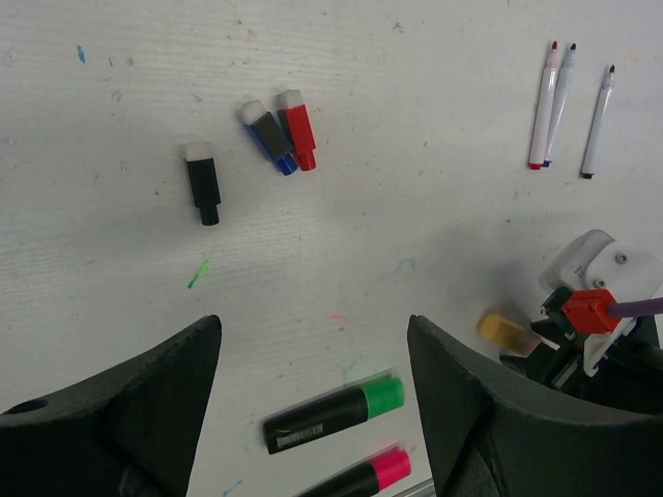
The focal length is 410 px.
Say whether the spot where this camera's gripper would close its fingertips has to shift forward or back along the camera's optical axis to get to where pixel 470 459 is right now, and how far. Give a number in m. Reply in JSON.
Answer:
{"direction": "back", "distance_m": 0.063}

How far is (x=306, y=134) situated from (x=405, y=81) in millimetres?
76

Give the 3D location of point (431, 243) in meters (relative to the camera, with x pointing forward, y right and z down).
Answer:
(0.291, 0.067, -0.006)

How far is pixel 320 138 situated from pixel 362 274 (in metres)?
0.095

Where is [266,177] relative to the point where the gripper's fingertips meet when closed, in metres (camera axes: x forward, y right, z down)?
(0.073, -0.031, -0.065)

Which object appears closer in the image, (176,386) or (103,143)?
(176,386)

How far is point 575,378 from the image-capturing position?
260 mm

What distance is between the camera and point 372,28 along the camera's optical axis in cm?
22.1

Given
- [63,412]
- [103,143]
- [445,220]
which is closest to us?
[63,412]

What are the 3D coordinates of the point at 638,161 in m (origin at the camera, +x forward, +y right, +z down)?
(0.376, 0.283, -0.086)

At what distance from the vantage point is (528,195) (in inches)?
12.64

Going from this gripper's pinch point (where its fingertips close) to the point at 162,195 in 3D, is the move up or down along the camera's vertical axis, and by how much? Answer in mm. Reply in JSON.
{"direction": "up", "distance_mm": 53}

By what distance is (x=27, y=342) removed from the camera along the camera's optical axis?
0.194 m

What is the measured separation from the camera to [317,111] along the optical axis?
222 mm

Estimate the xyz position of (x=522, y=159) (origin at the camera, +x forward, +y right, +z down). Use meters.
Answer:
(0.305, 0.140, -0.070)

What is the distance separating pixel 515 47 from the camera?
0.269m

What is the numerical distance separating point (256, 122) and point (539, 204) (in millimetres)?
245

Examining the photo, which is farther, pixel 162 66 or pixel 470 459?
pixel 162 66

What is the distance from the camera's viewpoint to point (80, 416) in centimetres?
6.4

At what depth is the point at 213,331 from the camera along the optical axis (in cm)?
13.7

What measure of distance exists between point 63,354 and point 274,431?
0.444 feet

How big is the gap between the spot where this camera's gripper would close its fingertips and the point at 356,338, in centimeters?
14.6

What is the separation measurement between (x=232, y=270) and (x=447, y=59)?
183 millimetres

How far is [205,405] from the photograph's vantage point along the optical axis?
0.128m

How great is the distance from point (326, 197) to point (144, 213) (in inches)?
3.92

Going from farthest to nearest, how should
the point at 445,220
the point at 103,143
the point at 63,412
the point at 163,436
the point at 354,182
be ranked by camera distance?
the point at 445,220
the point at 354,182
the point at 103,143
the point at 163,436
the point at 63,412

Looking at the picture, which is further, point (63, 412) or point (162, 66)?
point (162, 66)
